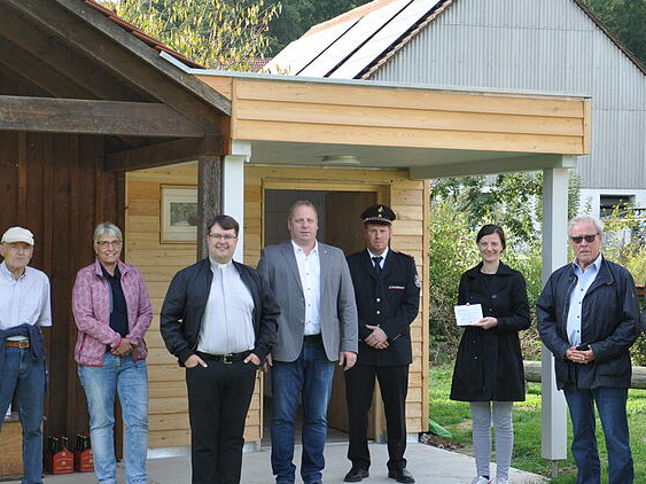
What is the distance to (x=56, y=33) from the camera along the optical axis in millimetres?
5704

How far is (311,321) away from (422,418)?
2.58m

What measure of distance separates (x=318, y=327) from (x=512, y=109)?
1.89 meters

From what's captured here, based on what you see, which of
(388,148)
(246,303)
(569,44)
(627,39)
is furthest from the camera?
(627,39)

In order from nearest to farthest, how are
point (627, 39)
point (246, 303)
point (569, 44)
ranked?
point (246, 303) < point (569, 44) < point (627, 39)

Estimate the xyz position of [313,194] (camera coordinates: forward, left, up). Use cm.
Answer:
(1057, 9, 46)

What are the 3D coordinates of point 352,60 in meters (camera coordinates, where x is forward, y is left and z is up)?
(21.92, -0.60, 3.68)

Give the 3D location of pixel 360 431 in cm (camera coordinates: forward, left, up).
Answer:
(681, -24, -119)

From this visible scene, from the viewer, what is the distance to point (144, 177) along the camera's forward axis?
25.3 feet

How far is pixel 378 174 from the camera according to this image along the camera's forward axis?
8387mm

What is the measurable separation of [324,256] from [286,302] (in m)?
0.36

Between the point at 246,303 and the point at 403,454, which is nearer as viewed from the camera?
the point at 246,303

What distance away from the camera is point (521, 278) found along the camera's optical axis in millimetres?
6408

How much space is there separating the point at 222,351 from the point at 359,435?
5.05 feet

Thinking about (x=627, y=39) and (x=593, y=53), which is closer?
(x=593, y=53)

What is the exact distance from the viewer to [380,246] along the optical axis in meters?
6.79

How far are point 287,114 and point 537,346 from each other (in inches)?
317

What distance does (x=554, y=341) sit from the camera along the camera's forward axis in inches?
232

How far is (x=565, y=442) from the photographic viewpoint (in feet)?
23.5

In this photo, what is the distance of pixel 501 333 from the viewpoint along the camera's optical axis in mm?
6362

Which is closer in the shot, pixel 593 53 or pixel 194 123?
pixel 194 123

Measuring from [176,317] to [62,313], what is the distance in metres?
1.94

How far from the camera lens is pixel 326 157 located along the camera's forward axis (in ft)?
24.4
